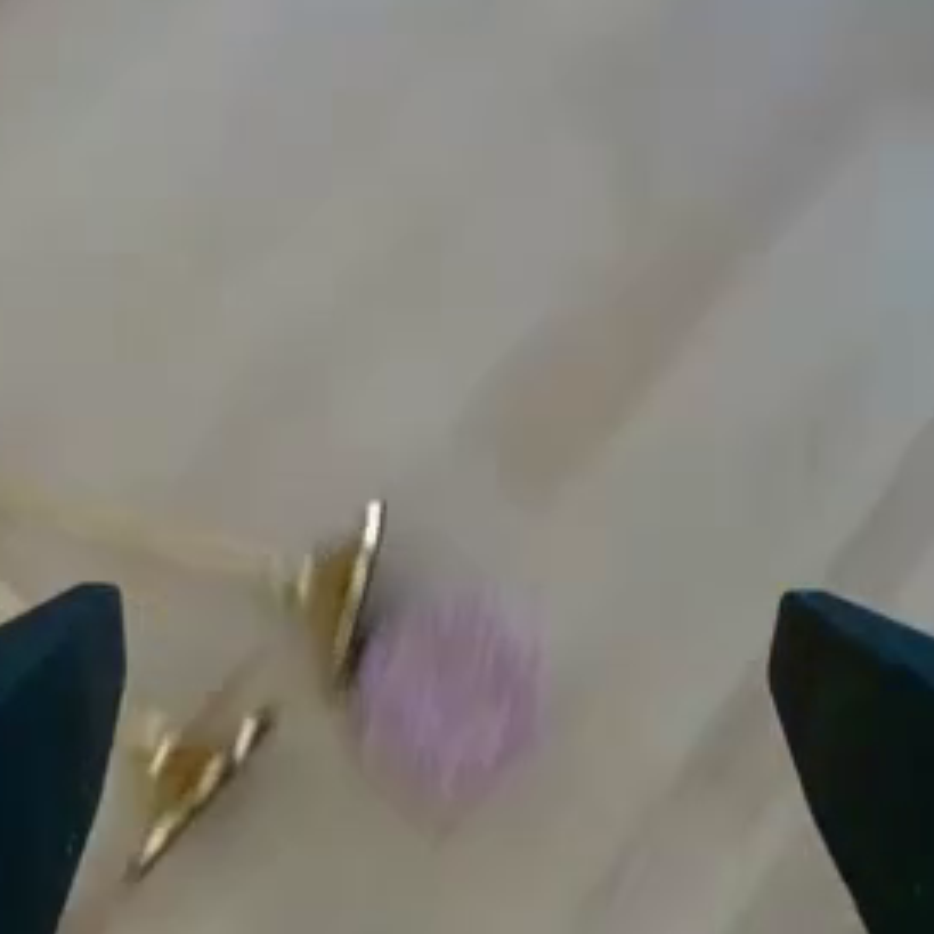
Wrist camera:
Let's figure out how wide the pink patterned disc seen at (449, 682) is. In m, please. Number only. 0.063
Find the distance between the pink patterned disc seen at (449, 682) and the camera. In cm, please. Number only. 34.5
